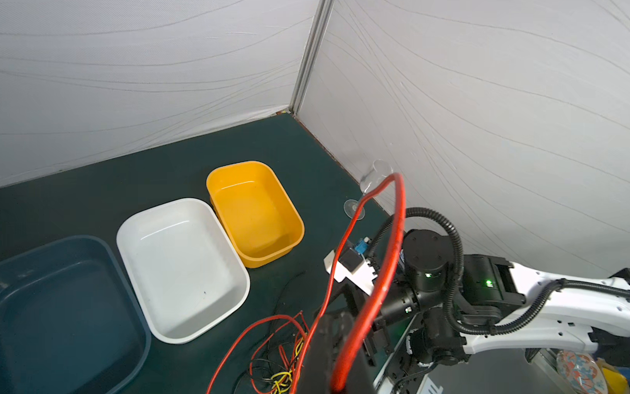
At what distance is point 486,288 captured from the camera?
1.102 feet

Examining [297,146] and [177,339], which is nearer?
[177,339]

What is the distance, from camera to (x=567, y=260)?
0.57 meters

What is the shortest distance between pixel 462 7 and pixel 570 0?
0.18 metres

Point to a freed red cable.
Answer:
[391,271]

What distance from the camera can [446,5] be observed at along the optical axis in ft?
1.78

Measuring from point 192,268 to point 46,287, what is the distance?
21.2cm

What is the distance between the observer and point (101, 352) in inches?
17.28

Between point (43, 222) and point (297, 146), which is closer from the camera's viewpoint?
point (43, 222)

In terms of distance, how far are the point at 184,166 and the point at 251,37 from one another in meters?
0.36

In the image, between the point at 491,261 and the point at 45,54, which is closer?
the point at 491,261

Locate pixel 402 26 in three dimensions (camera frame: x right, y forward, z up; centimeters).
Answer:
(22.2, 62.4, 40.3)

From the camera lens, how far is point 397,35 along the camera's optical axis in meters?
0.64

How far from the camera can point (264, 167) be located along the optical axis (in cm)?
68.7

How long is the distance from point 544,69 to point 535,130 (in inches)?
4.48

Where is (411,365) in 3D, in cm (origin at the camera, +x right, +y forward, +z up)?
(20.8, 55.8, -33.3)

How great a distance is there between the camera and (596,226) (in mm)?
509

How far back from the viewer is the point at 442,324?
486 mm
